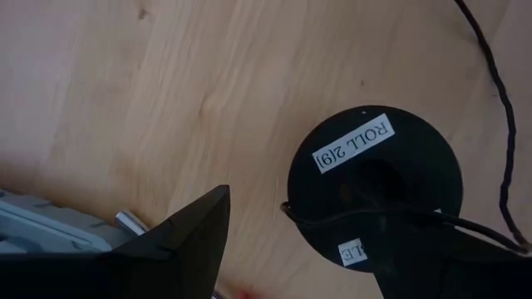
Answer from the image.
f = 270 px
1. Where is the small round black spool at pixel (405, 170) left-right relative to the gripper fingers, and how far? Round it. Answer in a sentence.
The sideways correction needed to align the end effector with the small round black spool at pixel (405, 170) is 4cm to the right.
